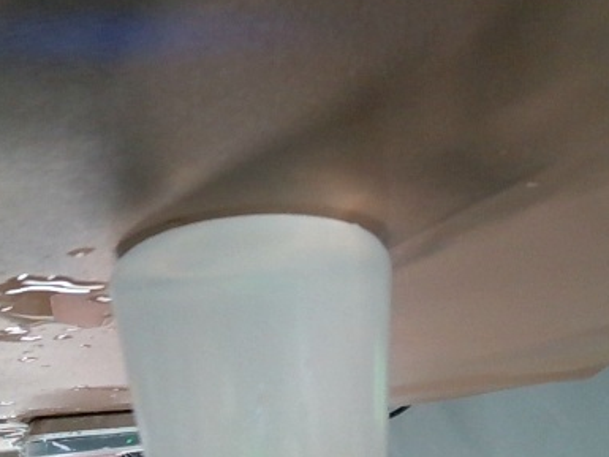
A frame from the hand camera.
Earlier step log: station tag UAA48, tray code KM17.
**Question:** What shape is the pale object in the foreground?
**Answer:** It looks like a cylinder with a rounded end.

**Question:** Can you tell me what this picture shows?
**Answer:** It is a blurry close-up of a pale, translucent-looking rounded object against a brownish surface with some liquid splashed on it at the left.

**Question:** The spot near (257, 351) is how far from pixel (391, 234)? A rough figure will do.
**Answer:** 0.05 m

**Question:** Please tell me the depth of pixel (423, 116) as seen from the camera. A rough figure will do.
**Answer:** 0.10 m

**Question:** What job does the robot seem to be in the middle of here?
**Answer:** It may be wiping or handling something on a wet surface, though the view is too close to be certain.

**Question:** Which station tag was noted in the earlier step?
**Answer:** UAA48

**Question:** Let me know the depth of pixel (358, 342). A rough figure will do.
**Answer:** 0.14 m

